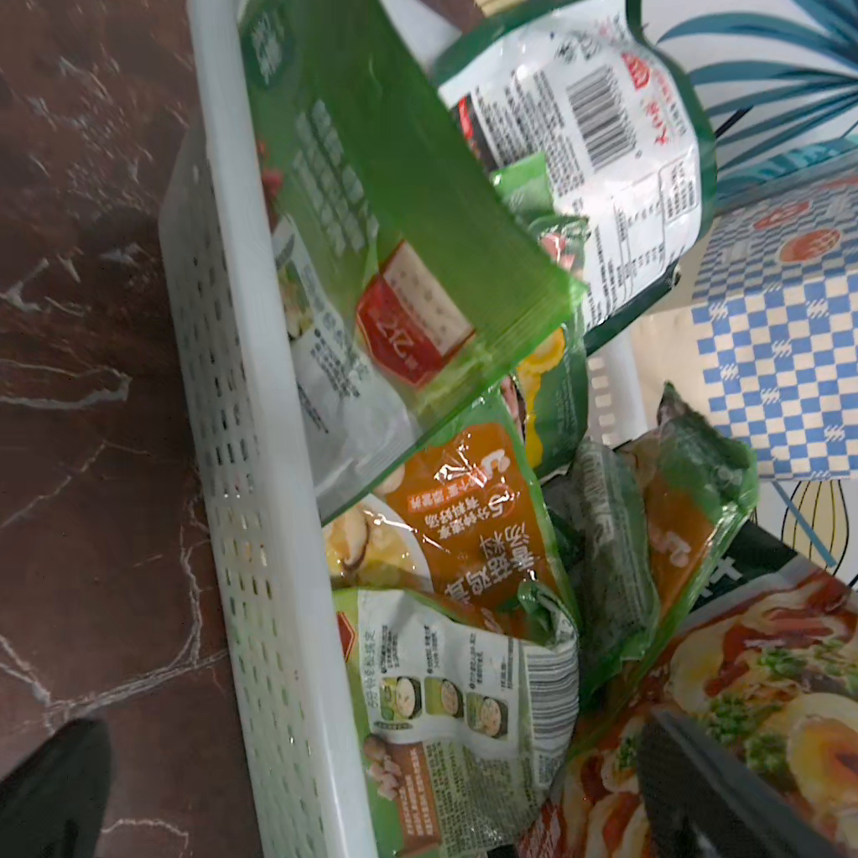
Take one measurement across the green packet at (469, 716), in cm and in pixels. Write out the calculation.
Physical span ≈ 10.3 cm
Edges: (452, 600), (489, 848)
Span in the image = √((489 − 452)² + (848 − 600)²) = 251 px
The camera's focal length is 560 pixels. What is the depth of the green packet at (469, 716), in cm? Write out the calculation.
Depth = focal length × physical span / span in the image = 560 × 10.3 / 251 = 23.0 cm
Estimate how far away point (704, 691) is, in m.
0.20
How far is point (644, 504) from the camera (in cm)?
23.8
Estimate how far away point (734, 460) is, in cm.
20.6
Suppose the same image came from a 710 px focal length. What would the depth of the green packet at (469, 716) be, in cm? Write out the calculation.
Depth = focal length × physical span / span in the image = 710 × 10.3 / 251 = 29.1 cm
